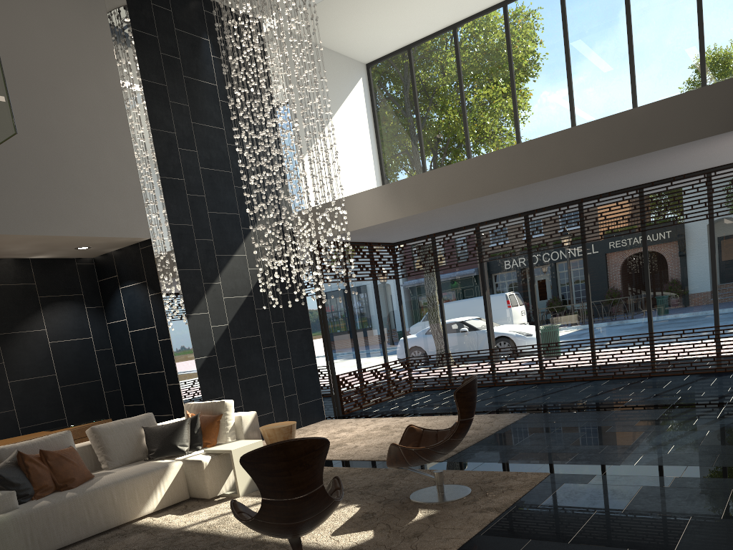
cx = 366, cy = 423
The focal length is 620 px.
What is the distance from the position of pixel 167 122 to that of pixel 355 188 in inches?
151

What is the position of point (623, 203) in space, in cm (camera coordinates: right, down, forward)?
(379, -325, 911)

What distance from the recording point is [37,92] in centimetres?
636

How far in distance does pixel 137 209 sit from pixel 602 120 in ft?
17.8

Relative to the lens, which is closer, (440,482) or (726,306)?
(440,482)

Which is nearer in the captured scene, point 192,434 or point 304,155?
point 192,434

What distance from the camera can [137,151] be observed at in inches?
286

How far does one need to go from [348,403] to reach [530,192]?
4.30 metres

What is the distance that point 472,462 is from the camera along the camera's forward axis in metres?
5.83

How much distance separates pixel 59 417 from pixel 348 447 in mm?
3688

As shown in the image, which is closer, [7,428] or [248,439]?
[248,439]

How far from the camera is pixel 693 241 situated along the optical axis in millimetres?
8697

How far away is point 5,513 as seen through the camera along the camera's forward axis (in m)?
4.68

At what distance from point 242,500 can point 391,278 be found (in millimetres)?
6748

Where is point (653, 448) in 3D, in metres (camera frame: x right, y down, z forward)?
(2.51, 0.22, 5.39)

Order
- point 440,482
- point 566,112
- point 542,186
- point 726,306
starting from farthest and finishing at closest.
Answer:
point 566,112
point 726,306
point 542,186
point 440,482

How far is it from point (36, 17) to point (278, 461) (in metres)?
6.22

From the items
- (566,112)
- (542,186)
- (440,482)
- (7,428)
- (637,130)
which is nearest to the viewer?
(440,482)

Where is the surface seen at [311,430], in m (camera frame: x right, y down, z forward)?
(-0.81, 0.11, 9.03)

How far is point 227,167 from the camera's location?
8.39 meters

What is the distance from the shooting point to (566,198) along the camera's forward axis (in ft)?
30.1

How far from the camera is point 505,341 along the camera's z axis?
1065 centimetres

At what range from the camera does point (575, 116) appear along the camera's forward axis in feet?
30.3
